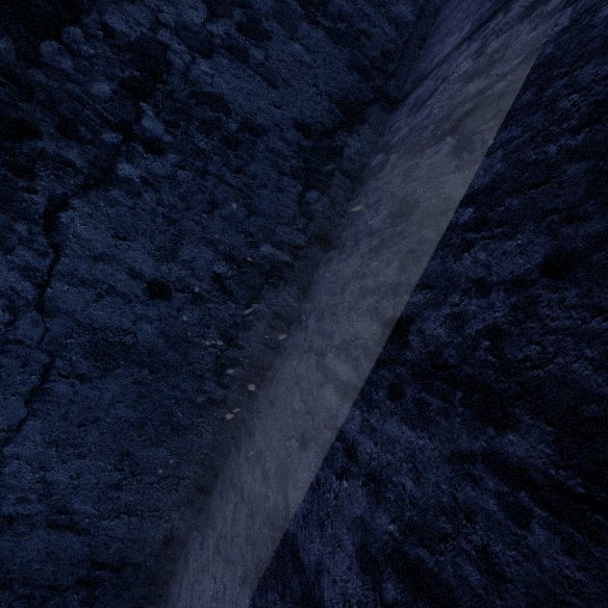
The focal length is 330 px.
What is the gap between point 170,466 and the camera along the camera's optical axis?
8.62ft

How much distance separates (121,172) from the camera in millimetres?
2474

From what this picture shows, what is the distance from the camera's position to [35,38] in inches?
86.2

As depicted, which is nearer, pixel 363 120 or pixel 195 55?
pixel 195 55

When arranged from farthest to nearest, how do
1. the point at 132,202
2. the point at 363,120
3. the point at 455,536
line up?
the point at 363,120 > the point at 132,202 > the point at 455,536

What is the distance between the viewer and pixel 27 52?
219 centimetres

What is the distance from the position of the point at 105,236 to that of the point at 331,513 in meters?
2.36

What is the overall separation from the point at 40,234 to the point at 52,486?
5.90 feet

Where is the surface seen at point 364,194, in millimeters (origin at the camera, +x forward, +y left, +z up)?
(2775, -508, 926)

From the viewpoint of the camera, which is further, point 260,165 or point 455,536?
point 260,165

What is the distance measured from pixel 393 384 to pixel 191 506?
223 cm

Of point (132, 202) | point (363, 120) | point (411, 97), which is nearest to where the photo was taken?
point (132, 202)

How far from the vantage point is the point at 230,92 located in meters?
2.71

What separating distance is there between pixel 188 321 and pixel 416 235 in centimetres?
184

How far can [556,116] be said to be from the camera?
1227mm

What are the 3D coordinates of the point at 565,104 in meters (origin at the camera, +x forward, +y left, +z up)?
(1.21, -0.95, 0.73)

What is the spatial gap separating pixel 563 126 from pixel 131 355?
9.20ft

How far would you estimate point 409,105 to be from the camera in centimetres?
281

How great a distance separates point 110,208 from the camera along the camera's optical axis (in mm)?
2460

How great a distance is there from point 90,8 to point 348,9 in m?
2.17

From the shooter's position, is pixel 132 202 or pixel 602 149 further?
pixel 132 202

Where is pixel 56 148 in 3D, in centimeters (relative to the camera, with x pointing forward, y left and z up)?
(233, 178, 112)

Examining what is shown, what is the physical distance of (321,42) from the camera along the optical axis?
295cm
